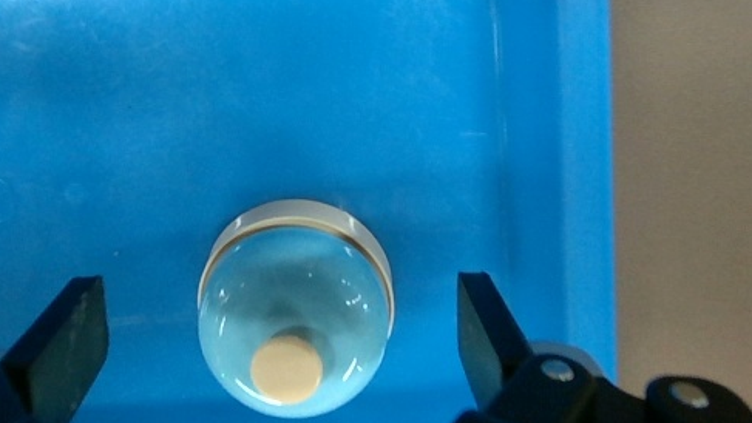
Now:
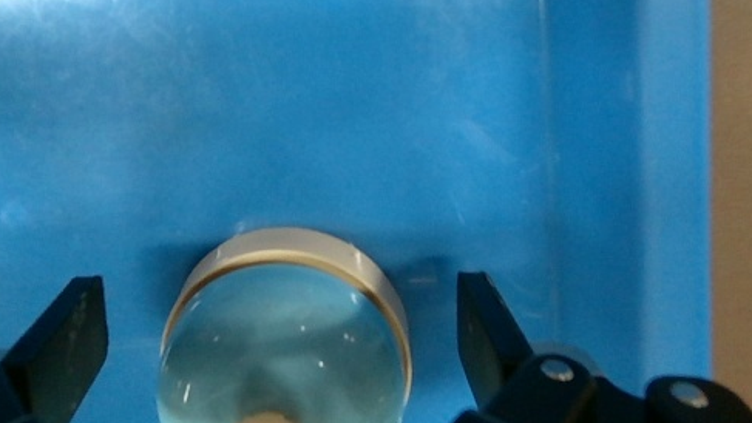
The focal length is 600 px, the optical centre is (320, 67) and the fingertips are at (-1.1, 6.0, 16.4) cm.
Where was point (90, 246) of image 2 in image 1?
[138, 217]
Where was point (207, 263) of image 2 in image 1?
[230, 230]
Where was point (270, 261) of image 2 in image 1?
[281, 225]
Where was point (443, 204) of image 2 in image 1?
[419, 178]
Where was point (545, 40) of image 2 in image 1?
[496, 52]
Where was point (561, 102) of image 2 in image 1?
[508, 99]
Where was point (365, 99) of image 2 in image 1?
[355, 96]
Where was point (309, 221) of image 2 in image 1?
[312, 192]
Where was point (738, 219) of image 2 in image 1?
[647, 188]
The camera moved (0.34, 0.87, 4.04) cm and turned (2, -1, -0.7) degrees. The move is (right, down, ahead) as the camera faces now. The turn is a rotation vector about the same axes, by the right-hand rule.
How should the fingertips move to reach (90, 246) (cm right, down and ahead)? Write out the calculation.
Match in image 1: (138, 217)
Lens distortion: small
Corrected for the turn = (138, 217) rotated by (-2, 1, 0.7) degrees = (146, 236)
Shift in x = 146 - 90 = 56 px
Pixels from centre = 146 - 320 = -174 px
Depth = (focal length * move right - pixels from centre * move ahead) / shift = (600 * 0.34 - (-174) * 4.04) / 56 = (204 - (-702.96)) / 56 = 906.96 / 56 = 16.2 cm
Right of the camera = (x - centre x) * depth / focal length = (90 - 320) * 16.2 / 600 = -6.2 cm
Down from the camera = (y - centre y) * depth / focal length = (246 - 67) * 16.2 / 600 = 4.8 cm
From the fingertips = (right, down, depth) - fingertips = (-6.2, 4.8, 16.2) - (-1.1, 6.0, 16.4) = (-5.1, -1.2, -0.2) cm
Would closing now pinch that exact spot? no
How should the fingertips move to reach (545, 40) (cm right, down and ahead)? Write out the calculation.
Match in image 1: (496, 52)
Lens distortion: small
Corrected for the turn = (496, 52) rotated by (-2, 1, 0.7) degrees = (507, 75)
Shift in x = 507 - 545 = -38 px
Pixels from centre = 507 - 320 = 187 px
Depth = (focal length * move right - pixels from centre * move ahead) / shift = (600 * 0.34 - 187 * 4.04) / (-38) = (204 - 755.48) / (-38) = -551.48 / (-38) = 14.5 cm
Right of the camera = (x - centre x) * depth / focal length = (545 - 320) * 14.5 / 600 = 5.4 cm
Down from the camera = (y - centre y) * depth / focal length = (40 - 67) * 14.5 / 600 = -0.7 cm
From the fingertips = (right, down, depth) - fingertips = (5.4, -0.7, 14.5) - (-1.1, 6.0, 16.4) = (6.5, -6.7, -1.9) cm
Would closing now pinch that exact spot? no
